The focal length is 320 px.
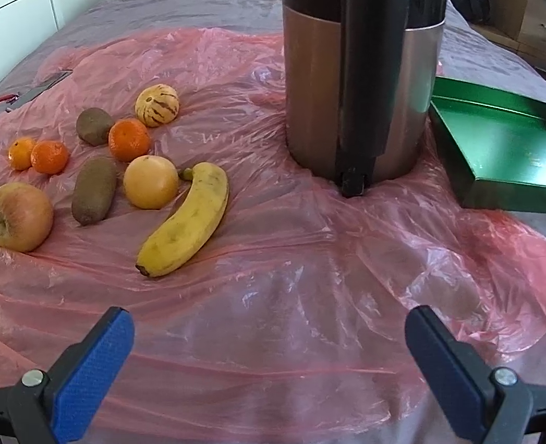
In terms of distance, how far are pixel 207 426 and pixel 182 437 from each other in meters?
0.016

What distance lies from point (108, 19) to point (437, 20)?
973 mm

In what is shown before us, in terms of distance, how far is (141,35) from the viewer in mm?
510

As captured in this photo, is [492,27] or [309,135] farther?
[492,27]

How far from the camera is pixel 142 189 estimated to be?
0.260 metres

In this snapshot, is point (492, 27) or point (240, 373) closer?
point (240, 373)

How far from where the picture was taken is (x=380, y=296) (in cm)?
19.3

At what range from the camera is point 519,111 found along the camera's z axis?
370 millimetres

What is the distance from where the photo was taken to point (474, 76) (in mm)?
436

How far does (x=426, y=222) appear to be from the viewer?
0.764 ft

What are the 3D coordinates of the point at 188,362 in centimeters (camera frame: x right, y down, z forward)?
(-4.9, 8.2, 17.1)

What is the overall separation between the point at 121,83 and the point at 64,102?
9.3 cm

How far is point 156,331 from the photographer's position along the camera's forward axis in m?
0.182

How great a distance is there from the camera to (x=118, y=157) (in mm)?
302

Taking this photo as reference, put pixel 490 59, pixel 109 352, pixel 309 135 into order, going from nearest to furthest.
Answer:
1. pixel 109 352
2. pixel 309 135
3. pixel 490 59

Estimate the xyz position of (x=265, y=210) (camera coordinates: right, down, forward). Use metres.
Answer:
(-0.006, -0.009, 0.246)

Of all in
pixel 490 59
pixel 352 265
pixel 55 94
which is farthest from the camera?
pixel 490 59

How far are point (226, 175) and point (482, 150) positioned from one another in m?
0.288

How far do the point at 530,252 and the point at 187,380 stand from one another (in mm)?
258

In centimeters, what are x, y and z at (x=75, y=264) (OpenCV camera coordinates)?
(-15.5, 3.4, 21.7)

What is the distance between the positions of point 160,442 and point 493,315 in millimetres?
216

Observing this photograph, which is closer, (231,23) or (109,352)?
(109,352)

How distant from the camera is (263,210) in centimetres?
24.6
